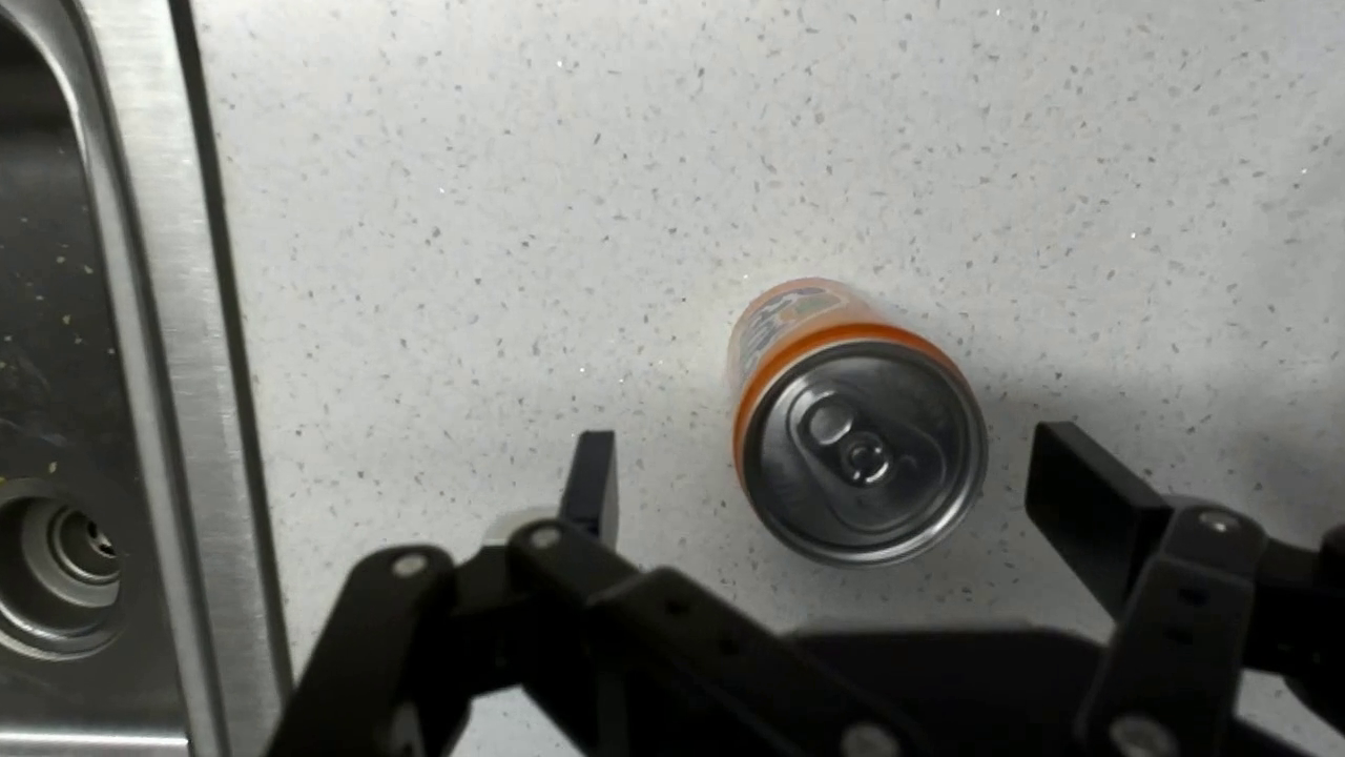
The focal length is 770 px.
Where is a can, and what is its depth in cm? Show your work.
Pixel: (856, 416)
Opposite edges: (773, 532), (910, 331)
Size in pixels = √((910 - 773)² + (532 - 331)²) = 243 px
Real size ≈ 5.4 cm
Depth = focal length · real size / size in pixels = 770 · 5.4 / 243 = 17.1 cm
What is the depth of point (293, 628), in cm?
30.7
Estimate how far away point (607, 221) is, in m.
0.264
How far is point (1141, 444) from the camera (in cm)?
27.3
